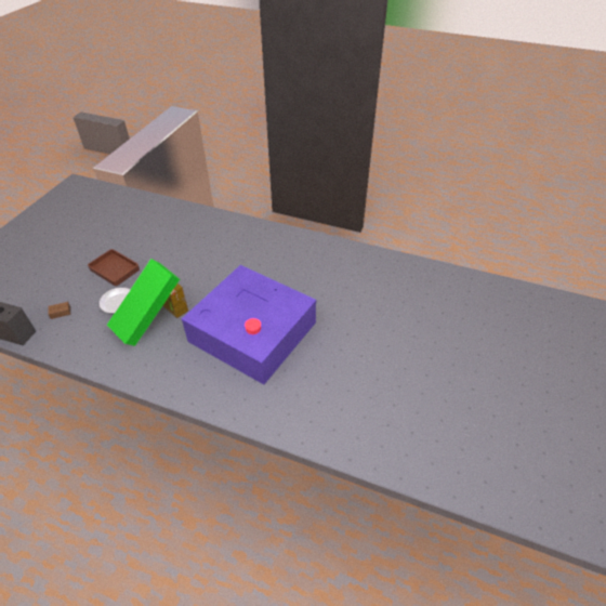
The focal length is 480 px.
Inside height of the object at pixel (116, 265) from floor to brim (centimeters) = 1.3
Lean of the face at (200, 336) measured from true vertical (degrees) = 1
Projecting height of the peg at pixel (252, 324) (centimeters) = 1.3
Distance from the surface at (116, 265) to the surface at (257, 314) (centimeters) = 44.7
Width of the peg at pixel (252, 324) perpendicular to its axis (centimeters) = 3.1
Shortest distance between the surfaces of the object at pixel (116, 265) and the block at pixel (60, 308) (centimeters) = 10.3
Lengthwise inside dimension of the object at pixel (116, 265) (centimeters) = 10.1
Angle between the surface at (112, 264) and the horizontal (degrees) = 0
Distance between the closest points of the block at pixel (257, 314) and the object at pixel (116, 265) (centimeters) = 25.8
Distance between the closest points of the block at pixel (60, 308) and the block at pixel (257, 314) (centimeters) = 29.2
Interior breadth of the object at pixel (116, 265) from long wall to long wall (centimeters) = 7.3
